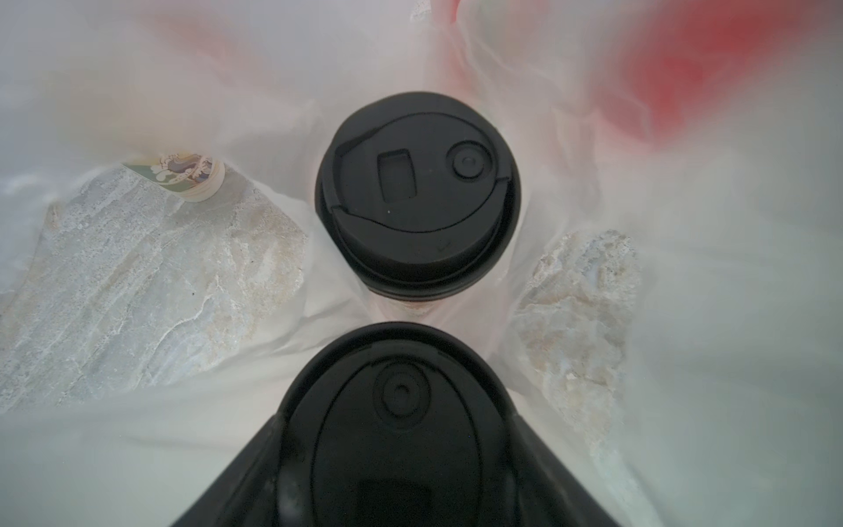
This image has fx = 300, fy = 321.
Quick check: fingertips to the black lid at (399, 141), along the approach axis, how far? About 0.070 m along the axis.
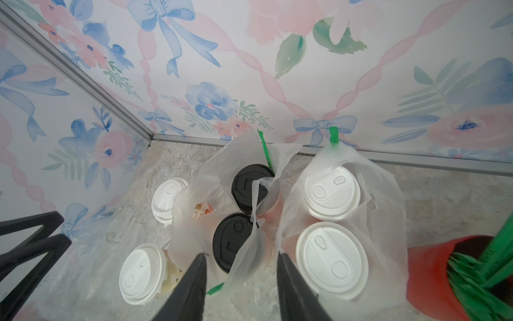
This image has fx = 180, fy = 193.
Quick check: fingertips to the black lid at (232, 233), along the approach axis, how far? About 0.148 m along the axis.
